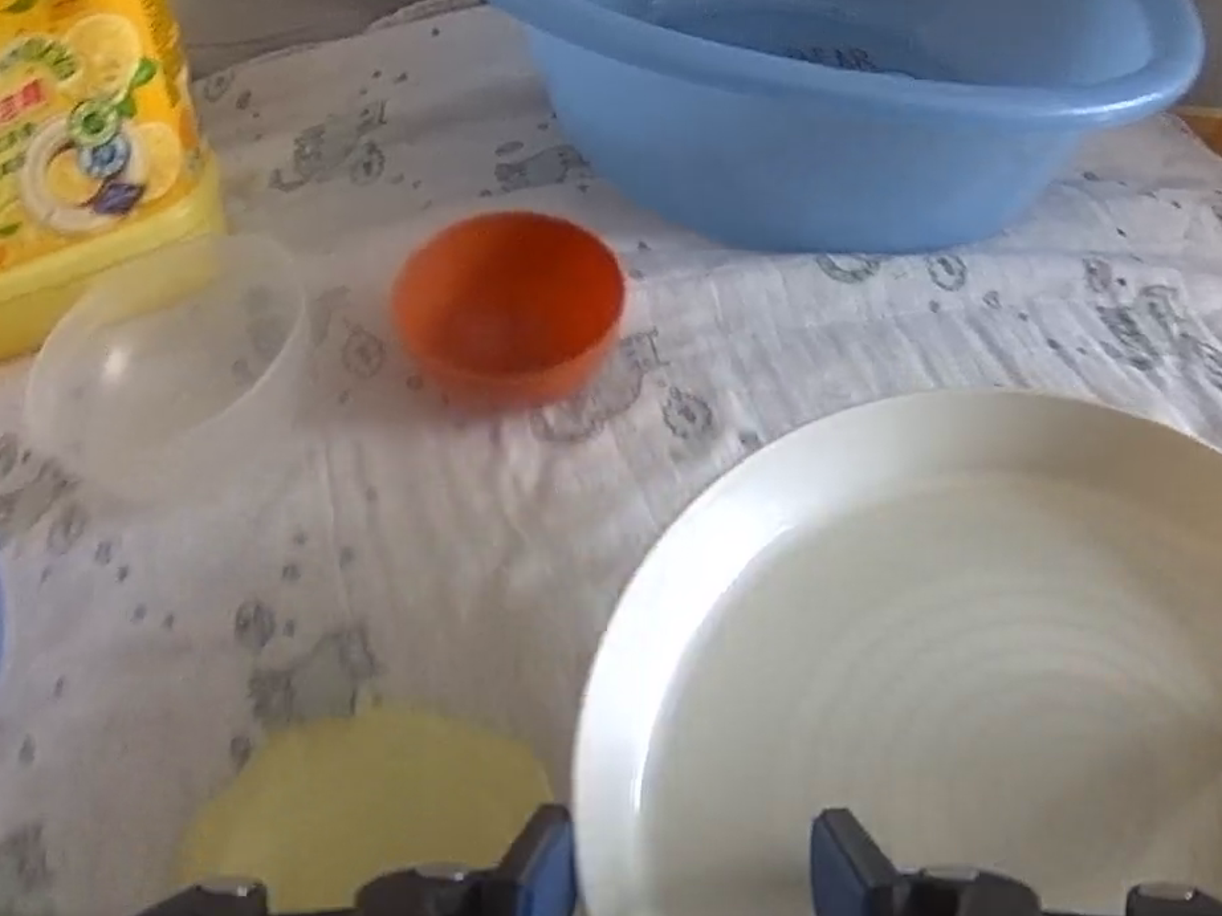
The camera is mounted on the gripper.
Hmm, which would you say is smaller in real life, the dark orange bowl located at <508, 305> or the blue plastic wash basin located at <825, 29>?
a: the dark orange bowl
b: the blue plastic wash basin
a
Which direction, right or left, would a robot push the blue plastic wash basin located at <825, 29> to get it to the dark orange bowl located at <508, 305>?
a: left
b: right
a
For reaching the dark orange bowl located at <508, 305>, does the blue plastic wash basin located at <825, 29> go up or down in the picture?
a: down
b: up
a
